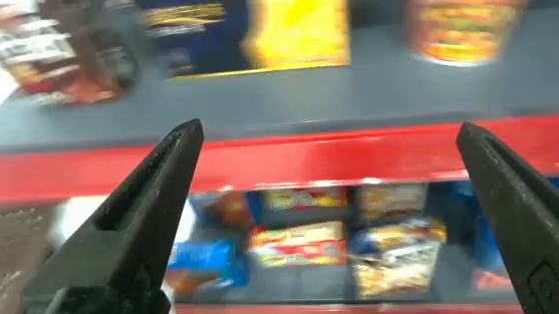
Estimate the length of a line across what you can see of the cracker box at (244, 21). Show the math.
True size ≈ 15.5 cm
Edge pixels: (147, 21), (347, 21)
Size in pixels = 347 - 147 = 200 px
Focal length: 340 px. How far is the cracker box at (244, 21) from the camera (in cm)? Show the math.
Distance = focal length · true size / size in pixels = 340 · 15.5 / 200 = 26.4 cm
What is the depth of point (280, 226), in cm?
60.5
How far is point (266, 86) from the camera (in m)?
0.273
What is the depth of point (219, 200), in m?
0.606
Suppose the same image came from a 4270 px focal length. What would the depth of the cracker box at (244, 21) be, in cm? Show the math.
Distance = focal length · true size / size in pixels = 4270 · 15.5 / 200 = 330.9 cm
